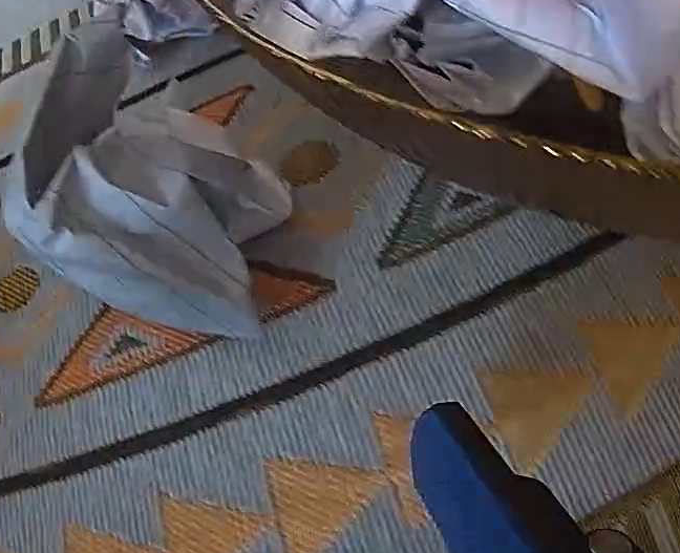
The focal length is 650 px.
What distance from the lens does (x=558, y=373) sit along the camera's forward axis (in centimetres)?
14.6

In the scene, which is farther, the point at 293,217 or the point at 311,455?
the point at 293,217

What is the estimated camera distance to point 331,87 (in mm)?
110

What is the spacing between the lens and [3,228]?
20.0cm

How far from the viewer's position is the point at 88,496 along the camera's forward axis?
0.479 feet

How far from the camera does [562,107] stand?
0.17 m

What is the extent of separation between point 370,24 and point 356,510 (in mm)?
105

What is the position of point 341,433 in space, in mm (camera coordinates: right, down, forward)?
(1, 36, 147)

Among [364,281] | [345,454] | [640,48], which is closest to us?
[640,48]

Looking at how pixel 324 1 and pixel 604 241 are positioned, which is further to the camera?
pixel 604 241

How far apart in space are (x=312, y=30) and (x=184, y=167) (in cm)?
4.2

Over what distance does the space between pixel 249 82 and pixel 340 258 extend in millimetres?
82

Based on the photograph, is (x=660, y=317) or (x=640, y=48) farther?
(x=660, y=317)

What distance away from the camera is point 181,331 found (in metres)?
0.17

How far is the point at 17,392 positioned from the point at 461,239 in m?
0.13

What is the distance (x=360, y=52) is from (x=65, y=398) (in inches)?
4.60

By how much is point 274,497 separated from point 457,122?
0.09 meters

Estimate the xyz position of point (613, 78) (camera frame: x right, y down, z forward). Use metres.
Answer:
(0.059, -0.039, 0.122)

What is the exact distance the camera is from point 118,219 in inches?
5.15

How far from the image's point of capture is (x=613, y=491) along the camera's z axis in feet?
0.42

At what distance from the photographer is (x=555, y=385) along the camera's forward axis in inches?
5.67

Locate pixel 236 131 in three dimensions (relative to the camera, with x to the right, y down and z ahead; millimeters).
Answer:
(-33, -47, 204)

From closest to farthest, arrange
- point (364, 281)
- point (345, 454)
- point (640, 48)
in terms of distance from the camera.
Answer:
point (640, 48)
point (345, 454)
point (364, 281)
